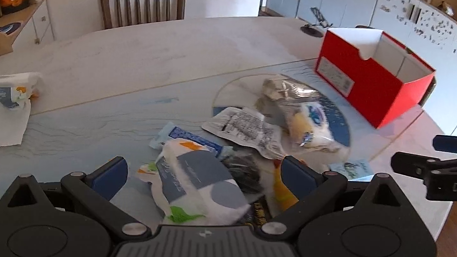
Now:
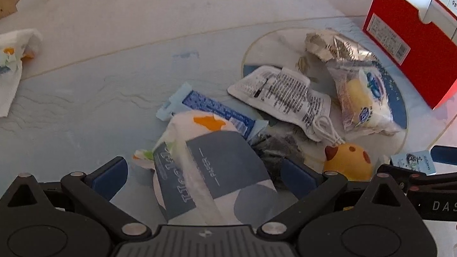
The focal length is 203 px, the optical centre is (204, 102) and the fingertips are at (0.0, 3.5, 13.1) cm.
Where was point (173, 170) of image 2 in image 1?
[170, 173]
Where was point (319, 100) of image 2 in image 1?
[272, 130]
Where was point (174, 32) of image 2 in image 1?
[157, 81]
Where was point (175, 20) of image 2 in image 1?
[157, 71]
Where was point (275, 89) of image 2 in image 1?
[237, 124]
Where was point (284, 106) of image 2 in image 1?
[244, 136]
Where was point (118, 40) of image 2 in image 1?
[111, 86]
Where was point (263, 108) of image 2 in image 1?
[229, 137]
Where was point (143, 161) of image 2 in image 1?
[143, 174]
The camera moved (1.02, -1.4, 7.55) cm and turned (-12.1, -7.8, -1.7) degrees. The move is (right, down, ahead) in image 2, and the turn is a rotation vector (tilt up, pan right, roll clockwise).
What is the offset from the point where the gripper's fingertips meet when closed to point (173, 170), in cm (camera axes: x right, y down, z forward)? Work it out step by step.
In image 1: (170, 173)
Lens distortion: small
Without the rotation = (170, 173) rotated by (12.1, 7.8, 1.7) degrees = (198, 126)
Disparity in y = 126 - 170 = -44 px
Pixels from centre = 126 - 102 = 24 px
Depth = (focal length * move down - pixels from centre * move ahead) / disparity = (203 * (-1.4) - 24 * 7.55) / (-44) = (-284.2 - 181.2) / (-44) = -465.4 / (-44) = 10.6 cm
Right of the camera ≈ -1.7 cm
Down from the camera ≈ 3.7 cm
From the fingertips = (right, down, depth) - fingertips = (-1.7, 3.7, 10.6) - (0.0, 3.5, 13.1) = (-1.7, 0.2, -2.5) cm
Would closing now pinch that exact spot? yes
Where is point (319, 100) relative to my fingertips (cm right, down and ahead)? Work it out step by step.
In image 1: (272, 130)
Lens distortion: too large to triangulate
Estimated depth ≈ 21.0 cm
Right of the camera ≈ 13.5 cm
Down from the camera ≈ -0.3 cm
From the fingertips = (right, down, depth) - fingertips = (13.5, -0.3, 21.0) - (0.0, 3.5, 13.1) = (13.5, -3.8, 7.9) cm
Would closing now pinch that exact spot? no
